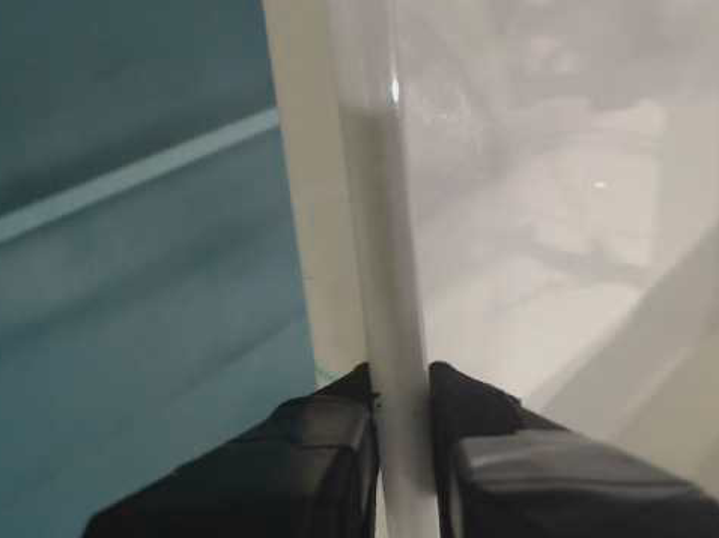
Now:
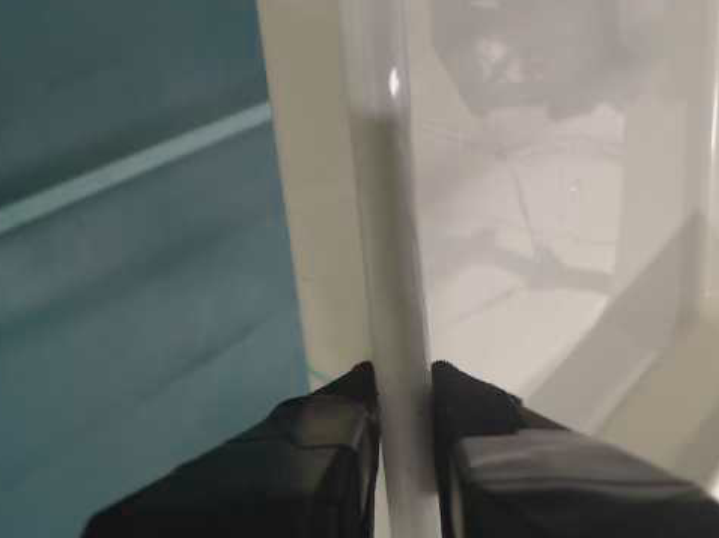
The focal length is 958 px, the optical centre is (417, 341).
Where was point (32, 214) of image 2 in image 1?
[71, 206]
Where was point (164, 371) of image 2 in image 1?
[199, 367]
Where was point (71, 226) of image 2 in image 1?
[109, 219]
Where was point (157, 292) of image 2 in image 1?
[193, 287]
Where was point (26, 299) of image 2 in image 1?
[63, 293]
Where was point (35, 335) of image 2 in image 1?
[72, 330]
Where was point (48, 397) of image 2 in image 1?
[84, 392]
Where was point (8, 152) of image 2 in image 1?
[48, 144]
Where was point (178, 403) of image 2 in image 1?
[212, 399]
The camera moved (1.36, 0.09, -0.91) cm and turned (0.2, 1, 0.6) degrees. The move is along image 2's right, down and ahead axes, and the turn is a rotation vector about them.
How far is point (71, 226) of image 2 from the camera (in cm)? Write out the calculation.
In image 1: (109, 219)
Lens distortion: small
Corrected for the turn = (109, 219) rotated by (-0.2, -1, -0.6) degrees = (89, 225)
Disparity in x = 89 - 71 = 18 px
Pixels from centre = 89 - 417 = -328 px
Depth = (focal length × move right - pixels from centre × move ahead) / disparity = (958 × 1.36 - (-328) × (-0.91)) / 18 = (1302.88 - 298.48) / 18 = 1004.4 / 18 = 55.8 cm
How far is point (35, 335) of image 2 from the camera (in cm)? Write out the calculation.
In image 1: (72, 330)
Lens distortion: small
Corrected for the turn = (72, 330) rotated by (-0.2, -1, -0.6) degrees = (53, 337)
Disparity in x = 53 - 35 = 18 px
Pixels from centre = 53 - 417 = -364 px
Depth = (focal length × move right - pixels from centre × move ahead) / disparity = (958 × 1.36 - (-364) × (-0.91)) / 18 = (1302.88 - 331.24) / 18 = 971.64 / 18 = 54.0 cm
